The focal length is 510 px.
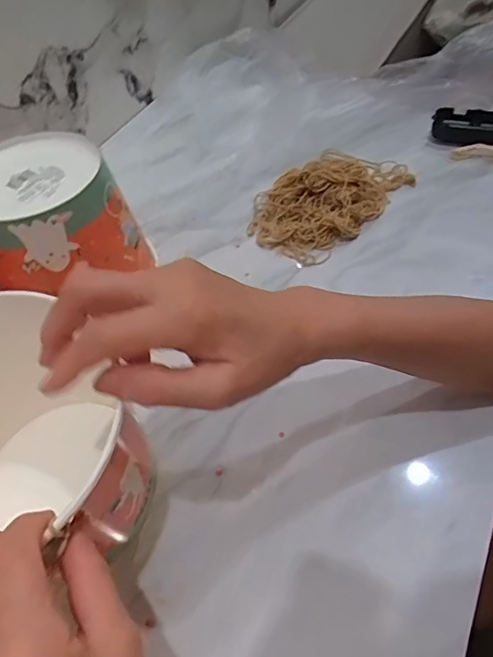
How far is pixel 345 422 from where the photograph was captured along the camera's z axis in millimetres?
426

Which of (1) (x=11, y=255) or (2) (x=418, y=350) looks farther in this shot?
(1) (x=11, y=255)

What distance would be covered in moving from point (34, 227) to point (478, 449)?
399mm

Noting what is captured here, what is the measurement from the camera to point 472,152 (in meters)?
0.607

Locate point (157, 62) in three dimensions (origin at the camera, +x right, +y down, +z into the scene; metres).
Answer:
(-0.134, -0.404, 0.765)

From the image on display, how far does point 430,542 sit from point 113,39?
2.342ft

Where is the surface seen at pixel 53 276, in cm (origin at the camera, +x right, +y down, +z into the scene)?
(-16.8, -4.6, 44.9)

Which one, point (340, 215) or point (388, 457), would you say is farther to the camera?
point (340, 215)

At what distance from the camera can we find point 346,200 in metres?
0.552

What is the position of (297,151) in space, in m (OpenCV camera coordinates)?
(0.068, -0.237, 0.667)

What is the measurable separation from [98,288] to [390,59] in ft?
3.713

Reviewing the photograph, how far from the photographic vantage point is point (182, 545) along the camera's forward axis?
37.8 centimetres

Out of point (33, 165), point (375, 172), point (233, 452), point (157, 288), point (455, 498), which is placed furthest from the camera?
point (375, 172)

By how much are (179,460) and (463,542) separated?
0.737 ft

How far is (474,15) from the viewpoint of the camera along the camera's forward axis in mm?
1128

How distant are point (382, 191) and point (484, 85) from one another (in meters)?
0.381

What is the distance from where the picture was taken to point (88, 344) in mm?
258

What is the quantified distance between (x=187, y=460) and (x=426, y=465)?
0.631 feet

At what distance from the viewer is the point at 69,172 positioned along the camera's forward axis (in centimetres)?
45.7

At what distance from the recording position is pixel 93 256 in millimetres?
451

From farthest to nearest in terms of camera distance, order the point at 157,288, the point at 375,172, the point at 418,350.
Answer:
the point at 375,172, the point at 418,350, the point at 157,288

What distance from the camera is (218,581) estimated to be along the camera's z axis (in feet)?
1.185

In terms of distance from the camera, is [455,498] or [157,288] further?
[455,498]
